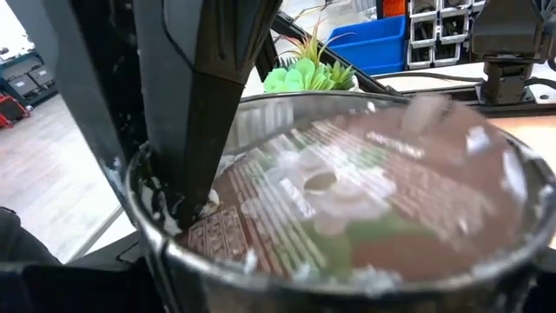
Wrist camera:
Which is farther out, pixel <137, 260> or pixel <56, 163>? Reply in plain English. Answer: Probably pixel <56, 163>.
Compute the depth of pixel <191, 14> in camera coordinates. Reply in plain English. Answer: The camera is 4.7cm from pixel <191, 14>.
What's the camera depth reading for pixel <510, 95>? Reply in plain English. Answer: 40.6cm, roughly.
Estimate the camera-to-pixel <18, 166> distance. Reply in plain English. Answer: Approximately 340.9cm.
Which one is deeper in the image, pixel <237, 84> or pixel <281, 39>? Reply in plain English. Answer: pixel <281, 39>
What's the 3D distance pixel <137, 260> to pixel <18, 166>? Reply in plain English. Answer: About 461.3cm, straight-line.
